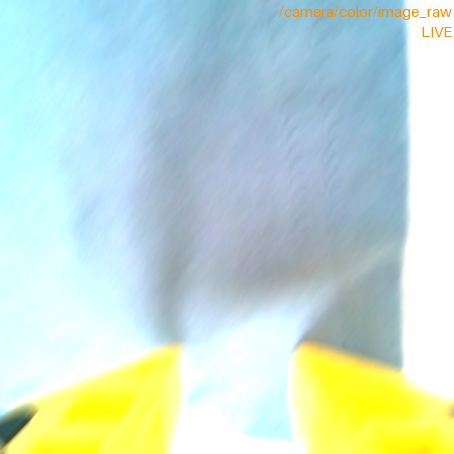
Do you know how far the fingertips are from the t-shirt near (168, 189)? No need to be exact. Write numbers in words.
Five centimetres.
